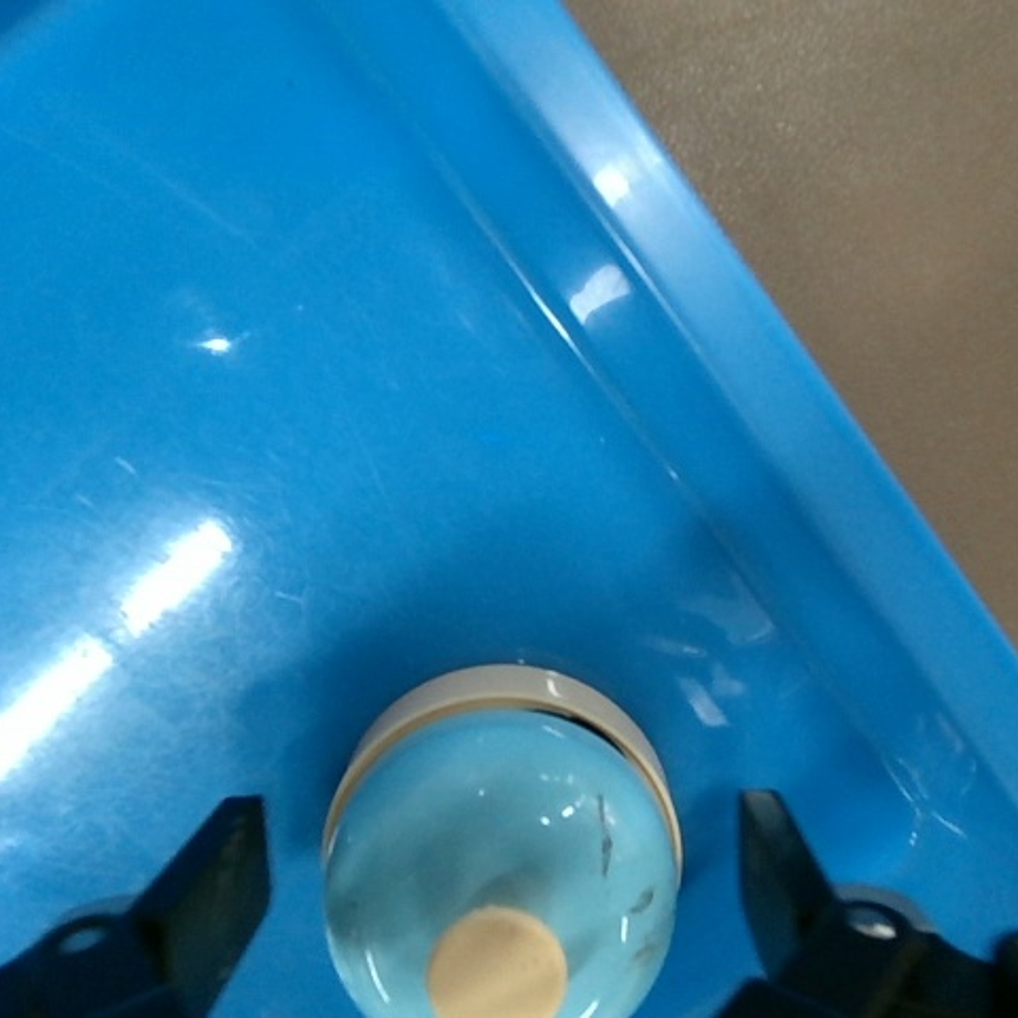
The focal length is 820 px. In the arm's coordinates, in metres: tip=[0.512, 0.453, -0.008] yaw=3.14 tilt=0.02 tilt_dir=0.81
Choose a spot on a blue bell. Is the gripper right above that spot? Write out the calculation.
Blue bell: pixel (512, 815)
Where the gripper would land: (502, 811)
Error right in the image ~ 0.004 m
Error up in the image ~ 0.017 m
Image right, in the arm's axes = (cos(yaw), sin(yaw)) = (cos(3.14), sin(3.14)) = (-1.000, 0.002)
Image up, in the arm's axes = (-sin(yaw), cos(yaw)) = (-0.002, -1.000)
Move = error right * image right + error up * image up = 0.004 * (-1.000, 0.002) + 0.017 * (-0.002, -1.000) = (-0.004, -0.017) m
New position = tip + move = (0.512, 0.453) + (-0.004, -0.017) = (0.508, 0.436) m
Distance to move = sqrt((-0.004)**2 + (-0.017)**2) = 0.017 m
Lined up (within 0.02 m)? 0.017 < 0.02, so yes
